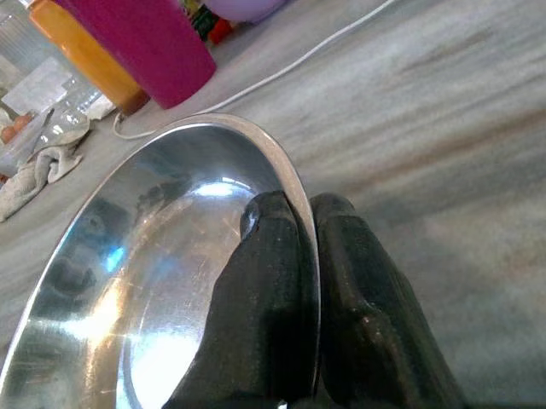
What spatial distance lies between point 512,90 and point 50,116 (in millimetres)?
614

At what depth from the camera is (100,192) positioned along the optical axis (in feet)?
0.570

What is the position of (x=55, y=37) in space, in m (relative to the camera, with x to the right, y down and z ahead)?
(-0.242, -0.180, 0.384)

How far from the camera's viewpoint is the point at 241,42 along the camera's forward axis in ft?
1.202

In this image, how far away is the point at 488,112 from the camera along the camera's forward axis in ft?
0.394

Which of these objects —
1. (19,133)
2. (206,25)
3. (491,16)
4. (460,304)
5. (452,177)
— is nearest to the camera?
(460,304)

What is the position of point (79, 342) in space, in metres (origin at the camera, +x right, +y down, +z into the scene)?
(-0.092, 0.068, 0.164)

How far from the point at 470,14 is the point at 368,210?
0.120m

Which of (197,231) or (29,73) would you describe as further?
(29,73)

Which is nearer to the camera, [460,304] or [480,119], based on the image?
[460,304]

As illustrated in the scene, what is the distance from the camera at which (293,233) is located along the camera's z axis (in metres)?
0.073

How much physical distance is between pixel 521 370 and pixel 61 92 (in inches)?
31.67

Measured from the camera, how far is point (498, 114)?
0.383 ft

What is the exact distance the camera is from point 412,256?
9.9 cm

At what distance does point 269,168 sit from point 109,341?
0.118m

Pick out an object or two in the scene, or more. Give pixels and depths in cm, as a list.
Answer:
- bowl (162,280): 16.3 cm

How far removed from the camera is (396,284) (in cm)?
6.5

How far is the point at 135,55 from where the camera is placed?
327 millimetres
